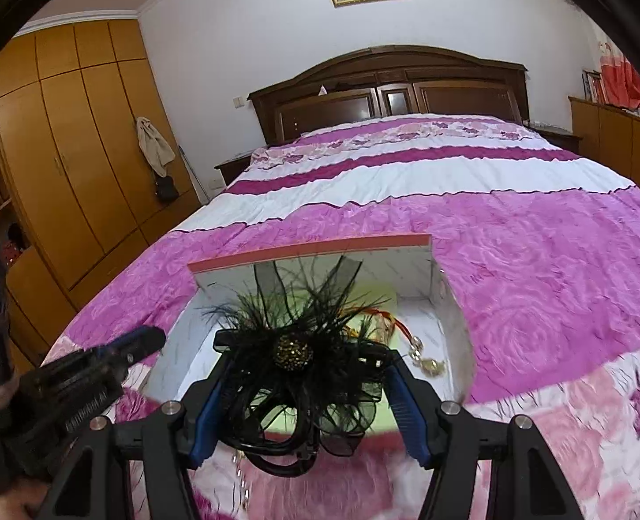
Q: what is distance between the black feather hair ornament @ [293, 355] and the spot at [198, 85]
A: 247.1 centimetres.
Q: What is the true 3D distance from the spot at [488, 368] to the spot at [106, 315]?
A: 60.0 centimetres.
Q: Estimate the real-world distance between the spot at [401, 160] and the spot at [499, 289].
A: 61.5 centimetres.
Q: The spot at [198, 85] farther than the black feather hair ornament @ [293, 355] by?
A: 166.9 centimetres.
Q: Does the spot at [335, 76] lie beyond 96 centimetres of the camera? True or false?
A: True.
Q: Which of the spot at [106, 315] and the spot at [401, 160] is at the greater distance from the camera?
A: The spot at [401, 160].
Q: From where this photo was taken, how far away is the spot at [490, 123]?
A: 113.1 centimetres.
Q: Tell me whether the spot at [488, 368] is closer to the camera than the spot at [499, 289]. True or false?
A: True.
